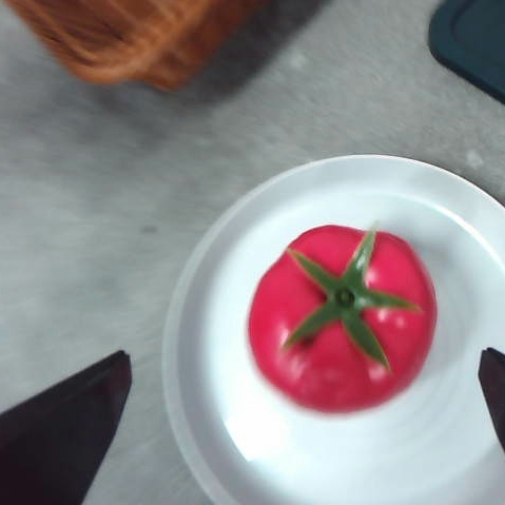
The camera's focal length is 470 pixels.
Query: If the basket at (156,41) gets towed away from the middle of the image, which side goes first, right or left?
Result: left
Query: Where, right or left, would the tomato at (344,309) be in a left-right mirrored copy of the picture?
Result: left
